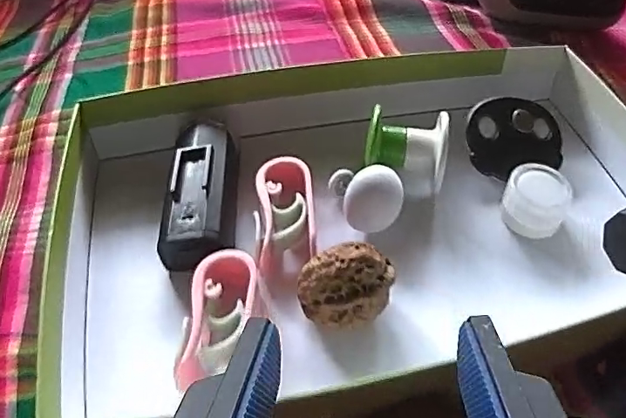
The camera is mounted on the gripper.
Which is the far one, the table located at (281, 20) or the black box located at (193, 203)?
The table is the more distant one.
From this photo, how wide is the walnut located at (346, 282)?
It measures about 30 millimeters.
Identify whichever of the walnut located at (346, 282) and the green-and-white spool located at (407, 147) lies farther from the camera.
The green-and-white spool, it's more distant.
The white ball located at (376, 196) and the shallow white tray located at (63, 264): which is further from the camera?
Probably the white ball.
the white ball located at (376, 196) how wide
About 24 millimeters across.
